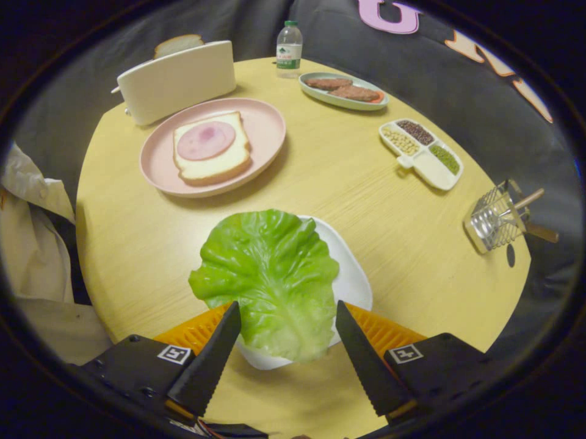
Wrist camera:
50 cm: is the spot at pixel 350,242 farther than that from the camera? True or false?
False
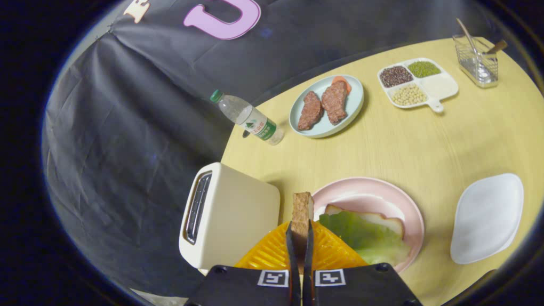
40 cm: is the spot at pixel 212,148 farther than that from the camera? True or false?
True
